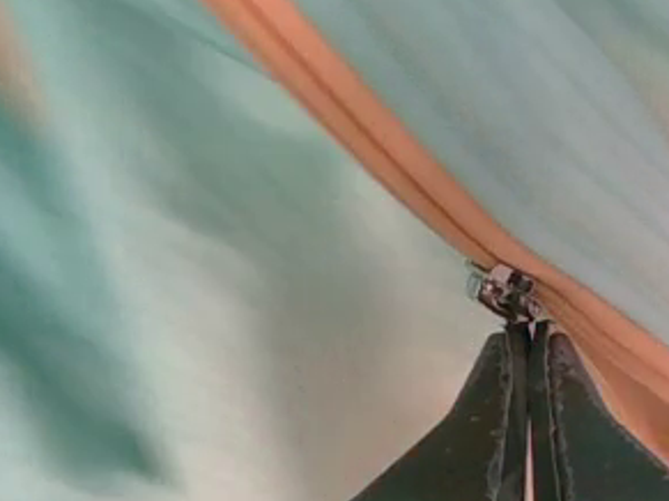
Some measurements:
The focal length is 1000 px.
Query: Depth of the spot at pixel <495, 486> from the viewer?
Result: approximately 8.8 centimetres
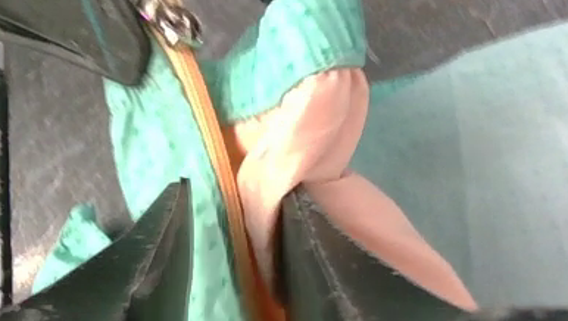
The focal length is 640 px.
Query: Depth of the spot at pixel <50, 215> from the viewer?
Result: approximately 31.9 centimetres
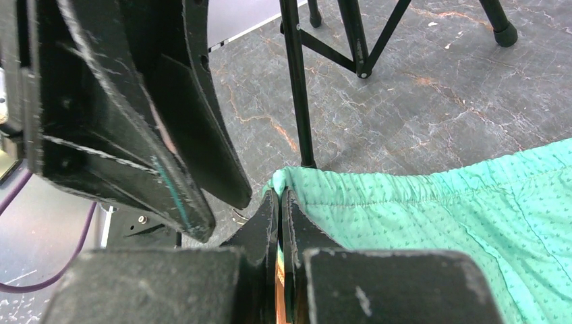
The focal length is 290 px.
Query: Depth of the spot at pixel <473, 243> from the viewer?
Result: approximately 21.8 centimetres
